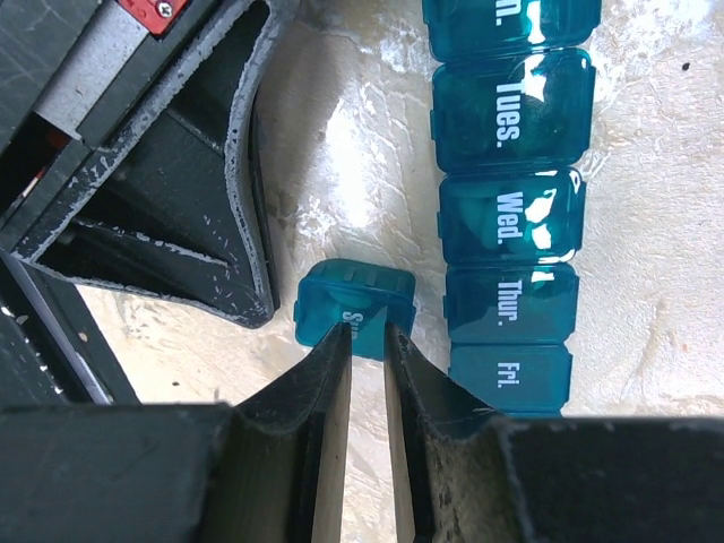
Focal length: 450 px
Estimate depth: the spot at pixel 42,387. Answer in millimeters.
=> 228 millimeters
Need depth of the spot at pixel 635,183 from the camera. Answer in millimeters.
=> 138 millimeters
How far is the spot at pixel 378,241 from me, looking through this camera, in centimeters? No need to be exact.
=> 16 centimeters
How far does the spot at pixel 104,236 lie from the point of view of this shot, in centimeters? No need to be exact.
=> 13 centimeters
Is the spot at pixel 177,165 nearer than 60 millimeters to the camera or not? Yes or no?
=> no
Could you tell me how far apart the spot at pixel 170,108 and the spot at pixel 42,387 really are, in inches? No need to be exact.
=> 8 inches
